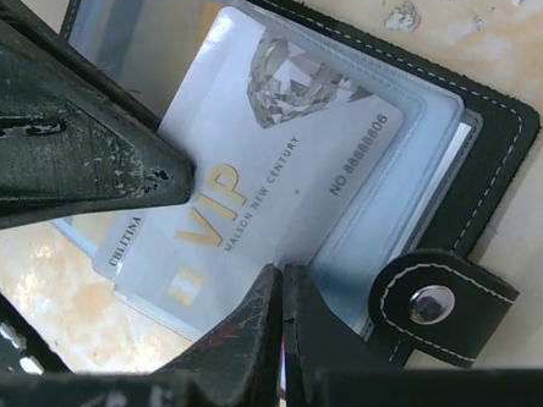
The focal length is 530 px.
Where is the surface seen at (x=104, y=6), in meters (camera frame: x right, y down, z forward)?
(-0.055, -0.065, 0.178)

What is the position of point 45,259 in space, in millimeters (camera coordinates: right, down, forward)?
(-86, 21, 206)

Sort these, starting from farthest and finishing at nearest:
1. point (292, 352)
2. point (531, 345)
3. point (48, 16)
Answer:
1. point (48, 16)
2. point (531, 345)
3. point (292, 352)

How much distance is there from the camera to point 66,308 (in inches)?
7.93

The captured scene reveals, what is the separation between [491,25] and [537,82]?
1.9 centimetres

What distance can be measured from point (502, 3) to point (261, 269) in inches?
3.75

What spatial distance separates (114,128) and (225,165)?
0.106ft

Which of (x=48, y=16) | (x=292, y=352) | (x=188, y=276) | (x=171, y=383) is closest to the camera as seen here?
(x=171, y=383)

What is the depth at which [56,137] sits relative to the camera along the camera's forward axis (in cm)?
12.7

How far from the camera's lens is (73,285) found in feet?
0.654

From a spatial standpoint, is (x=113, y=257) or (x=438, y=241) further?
(x=113, y=257)

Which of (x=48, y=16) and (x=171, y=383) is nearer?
(x=171, y=383)

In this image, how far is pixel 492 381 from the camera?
33 mm

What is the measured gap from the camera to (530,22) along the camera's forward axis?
127 millimetres

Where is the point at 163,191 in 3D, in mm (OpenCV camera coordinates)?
(-28, -3, 140)

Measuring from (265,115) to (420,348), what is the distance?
0.073 m

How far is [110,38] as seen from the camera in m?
0.179

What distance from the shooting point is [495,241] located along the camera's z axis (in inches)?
5.17

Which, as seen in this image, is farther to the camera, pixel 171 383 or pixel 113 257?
pixel 113 257

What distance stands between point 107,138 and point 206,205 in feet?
0.115

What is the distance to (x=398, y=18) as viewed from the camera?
0.465 feet

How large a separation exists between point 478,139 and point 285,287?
0.060m

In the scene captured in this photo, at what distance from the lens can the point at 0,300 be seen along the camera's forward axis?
219 mm
